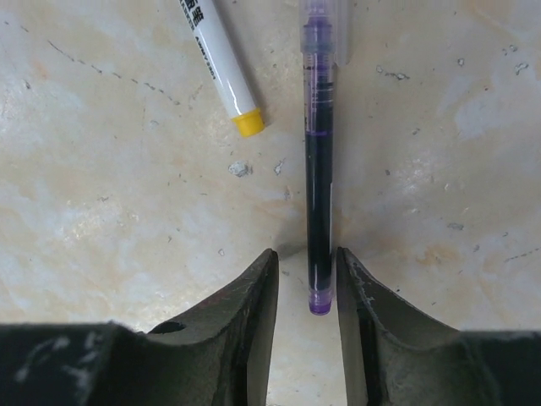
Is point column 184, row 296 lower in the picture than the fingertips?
Yes.
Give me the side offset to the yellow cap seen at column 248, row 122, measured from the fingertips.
1.9 cm left.
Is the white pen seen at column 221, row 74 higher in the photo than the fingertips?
Yes.
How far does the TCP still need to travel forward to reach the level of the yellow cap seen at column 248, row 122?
2.0 cm or so.
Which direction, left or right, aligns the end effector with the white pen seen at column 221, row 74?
I'd say left.
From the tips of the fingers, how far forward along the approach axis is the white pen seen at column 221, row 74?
Roughly 2.6 cm.
